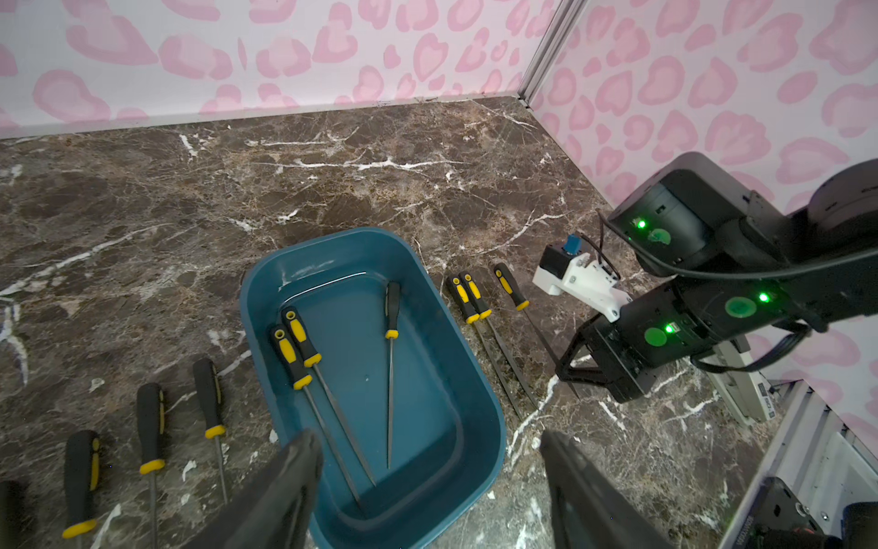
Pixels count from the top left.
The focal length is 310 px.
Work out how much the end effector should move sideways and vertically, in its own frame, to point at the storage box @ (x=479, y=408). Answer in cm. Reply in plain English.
The sideways and vertical offset from the gripper's axis to the storage box @ (x=479, y=408) is 4.6 cm to the right and 14.5 cm down.
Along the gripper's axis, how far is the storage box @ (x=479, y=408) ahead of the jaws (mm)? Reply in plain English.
The approach depth from the fingertips to the storage box @ (x=479, y=408) is about 139 mm.
